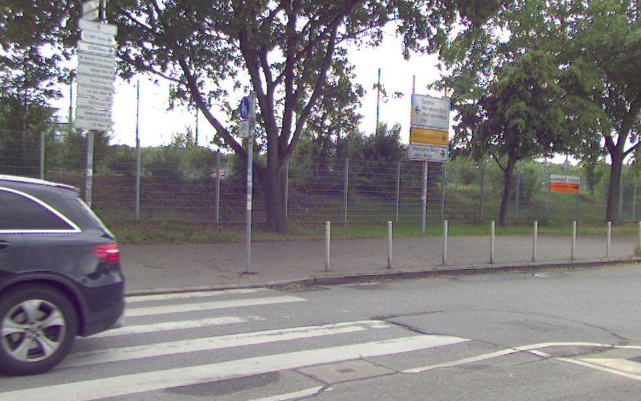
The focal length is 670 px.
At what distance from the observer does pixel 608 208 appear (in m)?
31.6

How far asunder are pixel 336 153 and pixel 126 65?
356 inches

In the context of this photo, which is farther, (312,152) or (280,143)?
(312,152)

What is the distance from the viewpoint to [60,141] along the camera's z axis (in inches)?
823

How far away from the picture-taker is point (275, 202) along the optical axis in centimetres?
1910

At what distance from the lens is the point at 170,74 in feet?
64.0

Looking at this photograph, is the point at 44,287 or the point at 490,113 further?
the point at 490,113

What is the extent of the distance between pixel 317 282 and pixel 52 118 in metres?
13.2

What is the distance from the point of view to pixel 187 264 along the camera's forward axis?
12.2m

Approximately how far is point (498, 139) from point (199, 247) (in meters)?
14.5

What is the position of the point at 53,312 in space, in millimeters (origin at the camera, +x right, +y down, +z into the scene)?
(-2312, 930, 5653)

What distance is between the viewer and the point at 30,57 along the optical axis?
17.5 m

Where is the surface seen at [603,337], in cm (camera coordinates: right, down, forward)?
(319, 149, 761)

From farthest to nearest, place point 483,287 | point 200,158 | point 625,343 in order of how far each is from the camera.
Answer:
1. point 200,158
2. point 483,287
3. point 625,343

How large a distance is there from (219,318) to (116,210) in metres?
2.37

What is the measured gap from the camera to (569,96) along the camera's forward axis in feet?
82.7

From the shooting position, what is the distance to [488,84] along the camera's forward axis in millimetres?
25654

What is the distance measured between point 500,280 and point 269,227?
8.26 m

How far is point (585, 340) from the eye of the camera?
7.39m

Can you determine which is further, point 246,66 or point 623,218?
point 623,218

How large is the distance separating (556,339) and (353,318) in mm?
2378

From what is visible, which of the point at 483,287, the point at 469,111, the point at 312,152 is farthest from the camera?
the point at 469,111

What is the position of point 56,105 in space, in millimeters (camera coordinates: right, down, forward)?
(-9176, -3149, 22787)
